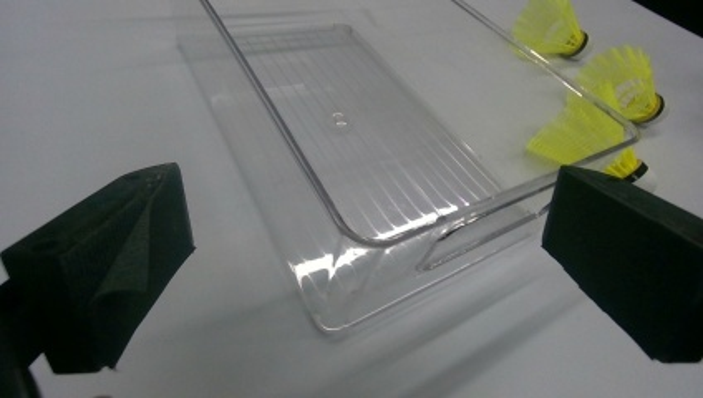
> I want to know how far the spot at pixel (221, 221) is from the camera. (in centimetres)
18.2
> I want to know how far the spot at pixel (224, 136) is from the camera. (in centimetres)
22.0
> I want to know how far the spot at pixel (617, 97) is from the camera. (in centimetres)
30.0
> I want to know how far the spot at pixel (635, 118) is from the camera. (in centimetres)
31.3
